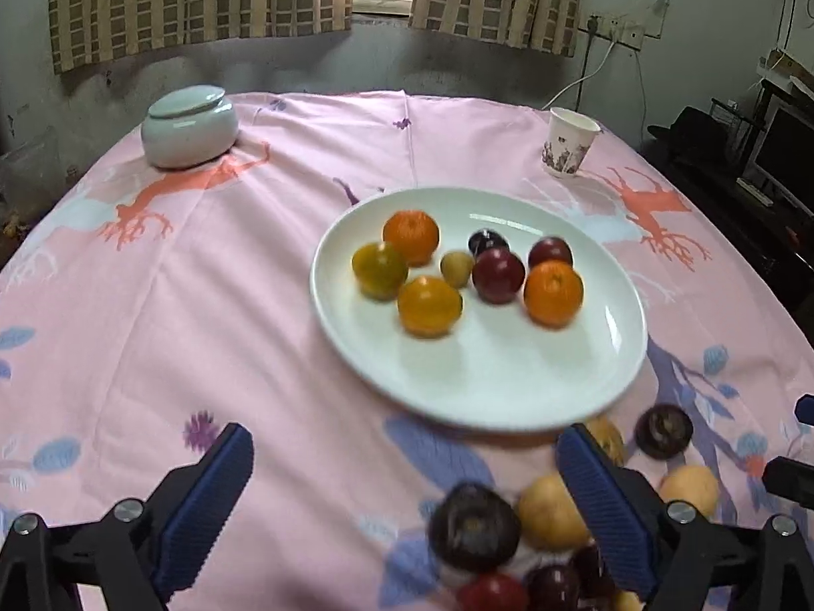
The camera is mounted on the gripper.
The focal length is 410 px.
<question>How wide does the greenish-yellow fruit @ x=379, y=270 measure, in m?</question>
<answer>0.036 m.</answer>
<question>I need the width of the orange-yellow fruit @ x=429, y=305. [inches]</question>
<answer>1.7 in.</answer>
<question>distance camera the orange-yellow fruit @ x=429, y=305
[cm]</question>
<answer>26.7 cm.</answer>
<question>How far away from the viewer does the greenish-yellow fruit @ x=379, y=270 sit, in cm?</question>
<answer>28.2 cm.</answer>
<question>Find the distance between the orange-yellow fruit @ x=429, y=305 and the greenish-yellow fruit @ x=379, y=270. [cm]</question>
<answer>4.4 cm.</answer>
